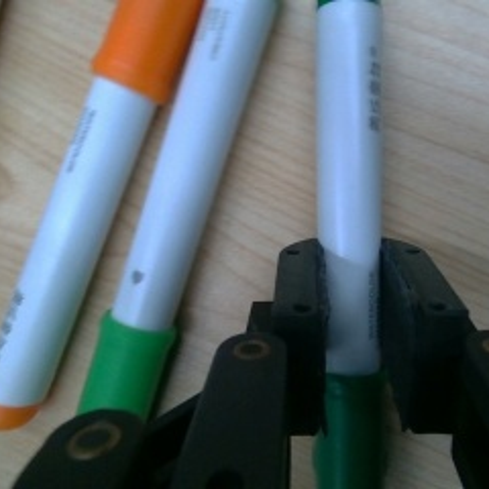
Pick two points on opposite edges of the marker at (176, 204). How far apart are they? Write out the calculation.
Real size ≈ 1.4 cm
Edges: (147, 195), (207, 215)
Apparent size = sqrt((207 - 147)^2 + (215 - 195)^2) = 63 px
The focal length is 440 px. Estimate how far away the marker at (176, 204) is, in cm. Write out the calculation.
Depth = focal length * real size / apparent size = 440 * 1.4 / 63 = 9.8 cm
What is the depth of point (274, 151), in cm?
11.1
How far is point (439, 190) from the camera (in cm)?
10.9
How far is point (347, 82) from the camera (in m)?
0.096
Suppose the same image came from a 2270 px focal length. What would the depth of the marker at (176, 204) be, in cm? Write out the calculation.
Depth = focal length * real size / apparent size = 2270 * 1.4 / 63 = 50.4 cm
